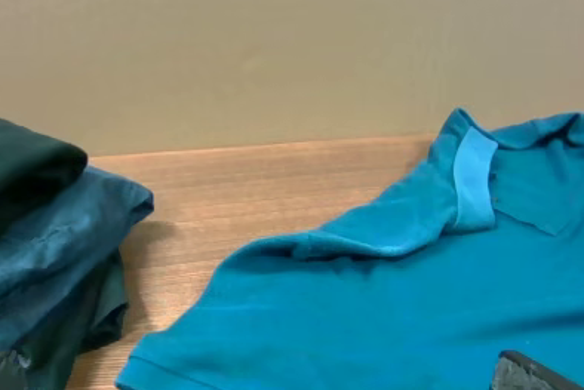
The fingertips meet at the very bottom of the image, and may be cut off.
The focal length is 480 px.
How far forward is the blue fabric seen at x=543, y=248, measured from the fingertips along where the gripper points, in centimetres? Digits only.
27.7
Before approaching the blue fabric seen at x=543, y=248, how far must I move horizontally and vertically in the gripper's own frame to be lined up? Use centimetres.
right: 23.8; down: 13.9
